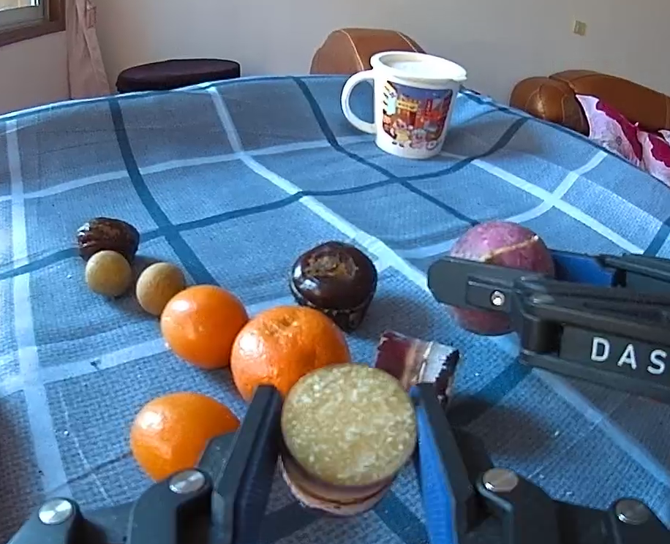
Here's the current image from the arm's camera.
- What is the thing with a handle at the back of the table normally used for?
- It's a mug, normally used for holding and drinking beverages.
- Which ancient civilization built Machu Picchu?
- The Inca civilization built Machu Picchu in the 15th century.
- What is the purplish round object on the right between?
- It's between the jaws of the black gripper on the right.
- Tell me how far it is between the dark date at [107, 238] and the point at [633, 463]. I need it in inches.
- 11.4 inches
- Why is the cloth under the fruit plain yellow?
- It isn't plain yellow; the cloth is blue with a pattern of crossing light and dark stripes.
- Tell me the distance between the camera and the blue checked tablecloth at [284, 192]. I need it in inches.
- 13.5 inches
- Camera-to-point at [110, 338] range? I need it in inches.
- 7.7 inches
